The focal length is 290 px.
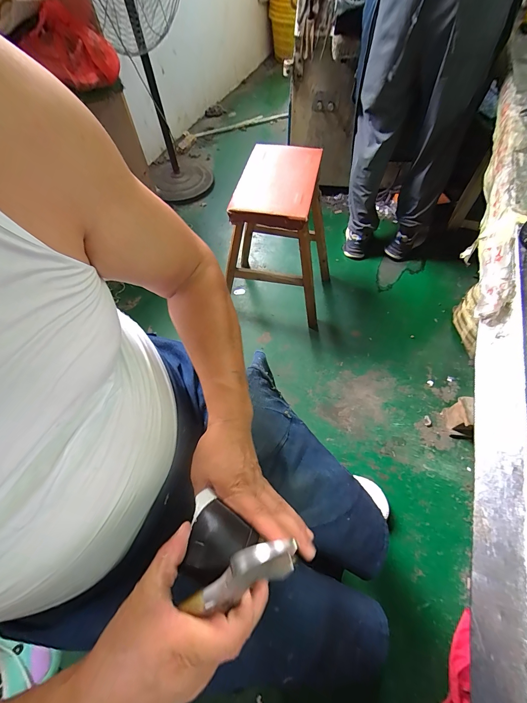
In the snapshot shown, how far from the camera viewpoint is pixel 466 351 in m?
1.15

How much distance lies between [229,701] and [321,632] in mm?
580

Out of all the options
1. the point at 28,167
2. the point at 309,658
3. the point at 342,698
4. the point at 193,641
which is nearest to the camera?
the point at 28,167

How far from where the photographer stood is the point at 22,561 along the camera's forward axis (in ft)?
0.73

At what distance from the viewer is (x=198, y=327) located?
0.36 m

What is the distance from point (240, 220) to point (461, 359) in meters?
0.98

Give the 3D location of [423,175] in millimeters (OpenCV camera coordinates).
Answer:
(623, -683, 1142)

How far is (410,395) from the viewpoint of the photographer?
105.8cm

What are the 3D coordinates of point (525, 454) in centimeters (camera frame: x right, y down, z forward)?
(25.5, 10.0, 28.6)

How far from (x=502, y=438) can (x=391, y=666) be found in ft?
2.55

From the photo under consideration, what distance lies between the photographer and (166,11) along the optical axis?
49.91 inches

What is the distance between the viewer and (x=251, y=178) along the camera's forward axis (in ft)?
2.98

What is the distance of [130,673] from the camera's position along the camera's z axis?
0.20 m

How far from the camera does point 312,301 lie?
1.16 meters

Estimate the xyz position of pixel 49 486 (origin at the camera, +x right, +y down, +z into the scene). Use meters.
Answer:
(-0.169, 0.107, 0.232)

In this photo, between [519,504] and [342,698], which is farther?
[342,698]

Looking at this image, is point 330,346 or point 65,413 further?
point 330,346

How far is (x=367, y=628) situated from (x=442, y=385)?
912 mm

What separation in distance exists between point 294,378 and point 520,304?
0.77 m

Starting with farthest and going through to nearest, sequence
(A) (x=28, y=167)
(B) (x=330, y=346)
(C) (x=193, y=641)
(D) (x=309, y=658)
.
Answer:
(B) (x=330, y=346) > (D) (x=309, y=658) > (C) (x=193, y=641) > (A) (x=28, y=167)

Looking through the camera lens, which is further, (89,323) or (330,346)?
(330,346)

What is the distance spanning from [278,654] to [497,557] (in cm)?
26.8

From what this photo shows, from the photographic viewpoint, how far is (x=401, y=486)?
0.90m
